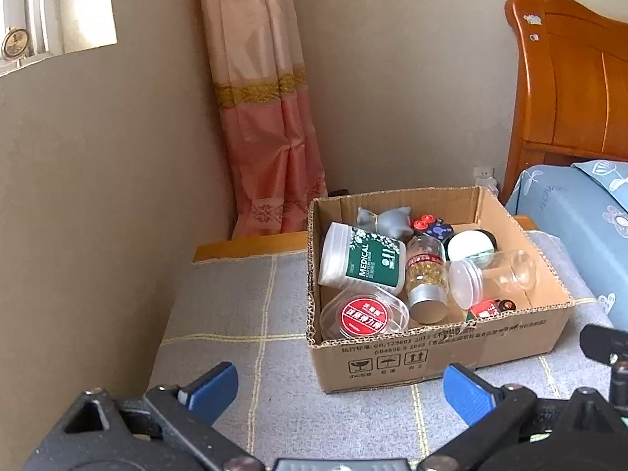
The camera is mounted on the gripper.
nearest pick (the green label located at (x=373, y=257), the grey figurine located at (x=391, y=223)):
The green label.
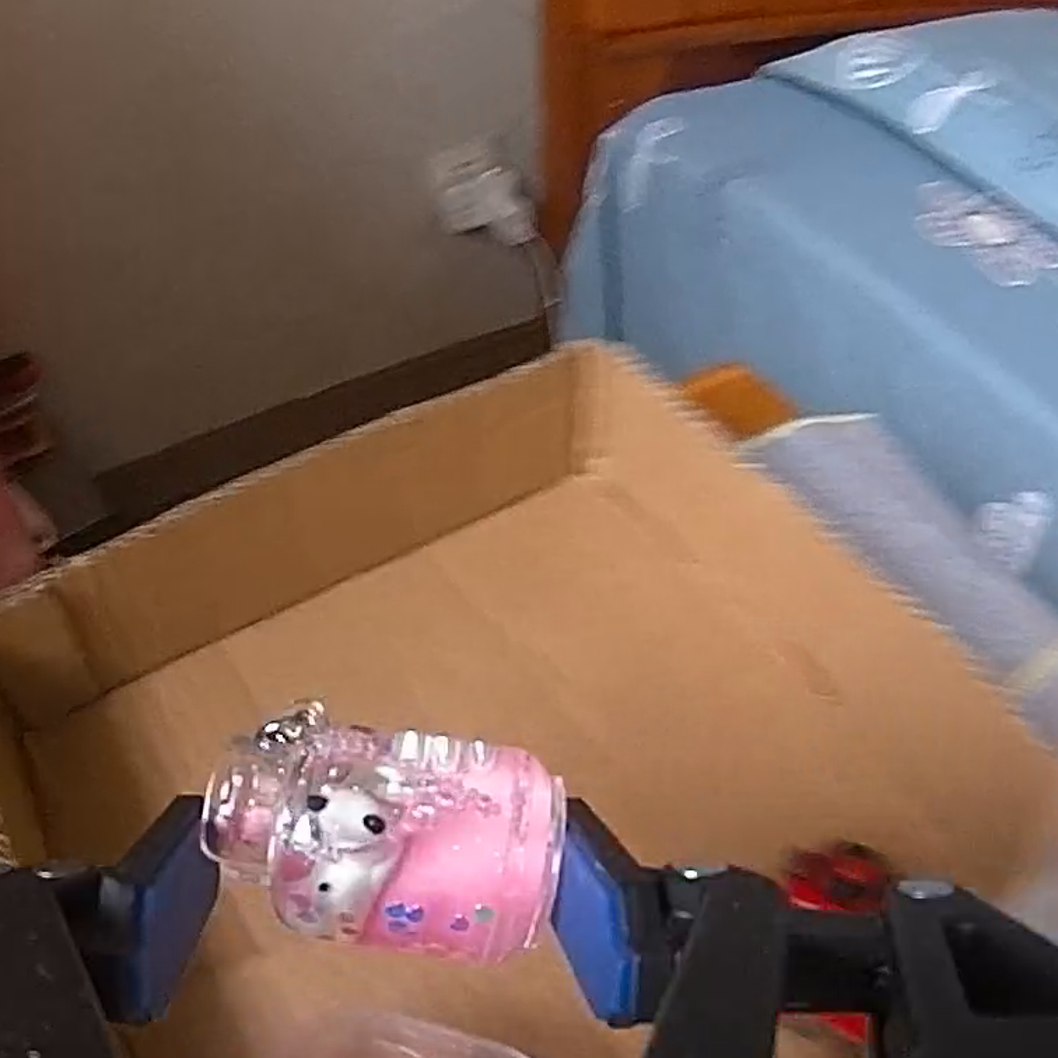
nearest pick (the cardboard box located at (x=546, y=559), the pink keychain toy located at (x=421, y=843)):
The pink keychain toy.
